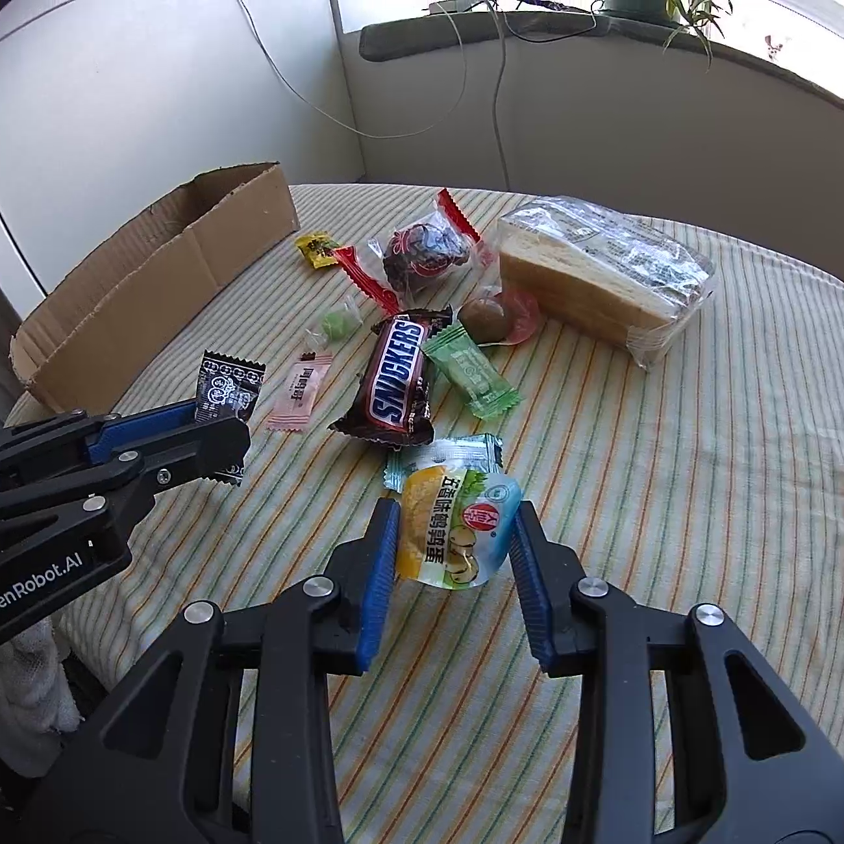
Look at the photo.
Query: Which way should the gripper drift, right or left, to steer clear of the box at column 182, row 268? Format: JSON
Result: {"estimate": "right"}
Query: Say the box at column 182, row 268 is blown rightward. Does it drift toward the middle or the edge of the image? Format: JSON
Result: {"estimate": "the middle"}
